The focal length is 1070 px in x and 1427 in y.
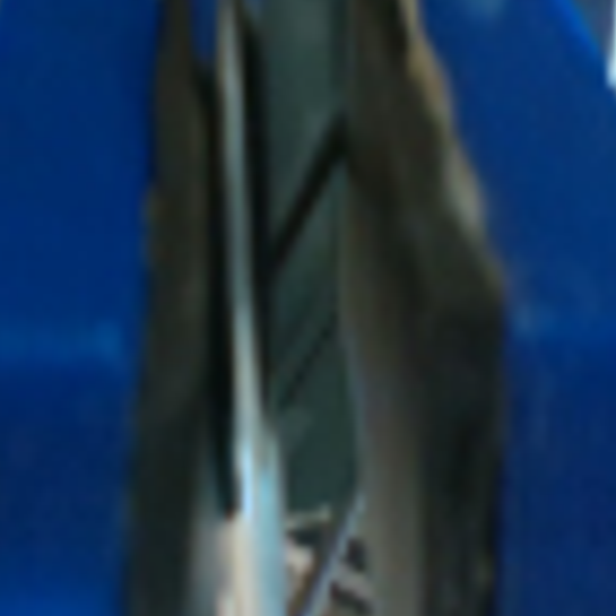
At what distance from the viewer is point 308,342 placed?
0.29 m

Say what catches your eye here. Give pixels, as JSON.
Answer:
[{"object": "thin oven tray handle", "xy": [255, 455]}]

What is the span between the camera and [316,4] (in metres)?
0.26

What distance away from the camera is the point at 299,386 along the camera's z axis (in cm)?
28.3

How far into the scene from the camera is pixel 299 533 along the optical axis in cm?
25.5
